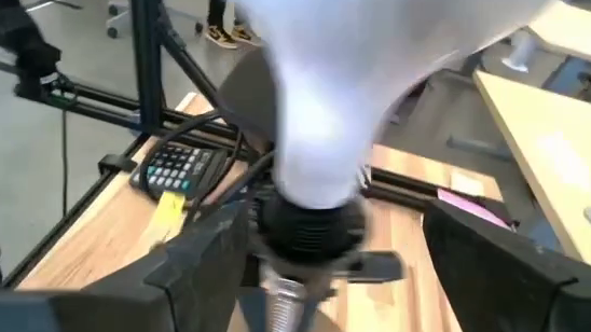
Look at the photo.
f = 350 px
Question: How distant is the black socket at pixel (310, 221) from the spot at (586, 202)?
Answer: 32.5 inches.

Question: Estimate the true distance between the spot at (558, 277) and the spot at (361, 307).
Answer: 19.6 inches.

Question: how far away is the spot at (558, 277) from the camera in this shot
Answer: 2.3 inches.

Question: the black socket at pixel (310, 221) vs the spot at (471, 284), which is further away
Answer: The black socket at pixel (310, 221).

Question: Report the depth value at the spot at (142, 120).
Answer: 26.7 inches.

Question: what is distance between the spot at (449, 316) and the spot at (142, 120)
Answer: 25.3 inches.

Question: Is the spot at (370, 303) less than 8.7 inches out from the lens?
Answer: No.

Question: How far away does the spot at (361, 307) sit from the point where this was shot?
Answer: 20.3 inches.

